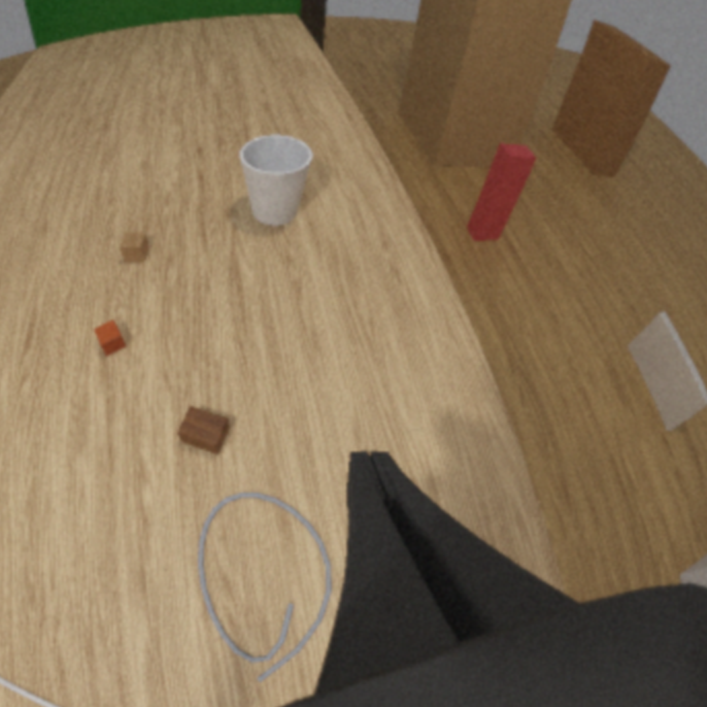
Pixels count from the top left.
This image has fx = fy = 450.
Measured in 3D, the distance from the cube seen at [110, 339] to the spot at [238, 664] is 29 centimeters.
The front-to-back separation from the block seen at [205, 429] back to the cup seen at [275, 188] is 10 centimeters.
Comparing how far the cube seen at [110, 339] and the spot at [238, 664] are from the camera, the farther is the cube seen at [110, 339].
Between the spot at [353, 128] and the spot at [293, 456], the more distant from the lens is the spot at [353, 128].
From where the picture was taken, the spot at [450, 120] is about 200 centimeters away.
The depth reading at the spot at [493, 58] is 173 centimeters.
